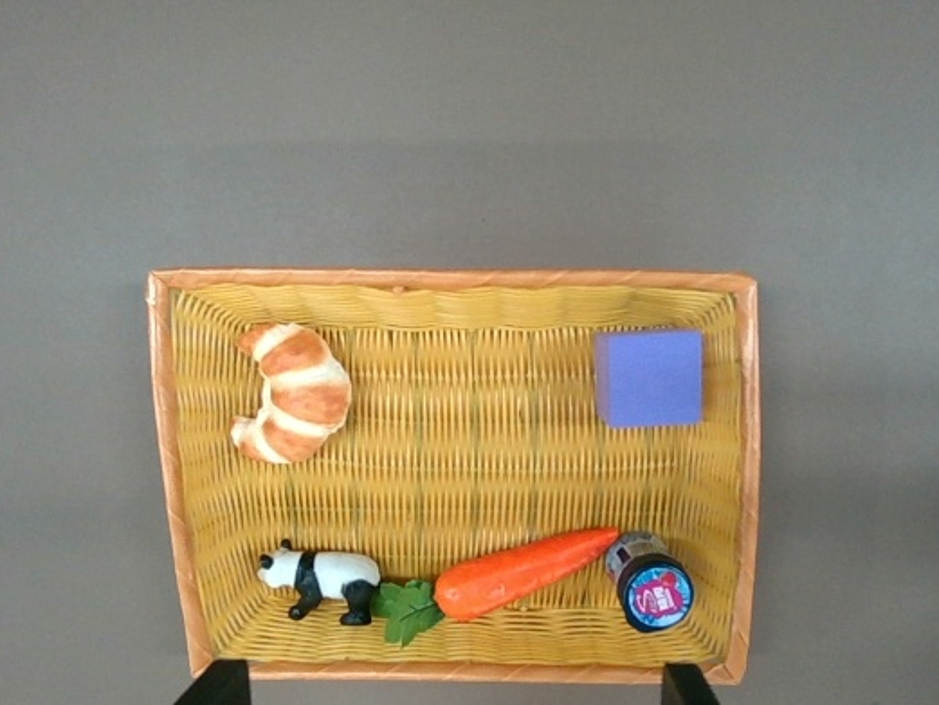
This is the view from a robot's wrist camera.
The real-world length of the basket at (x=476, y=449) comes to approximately 396 mm.
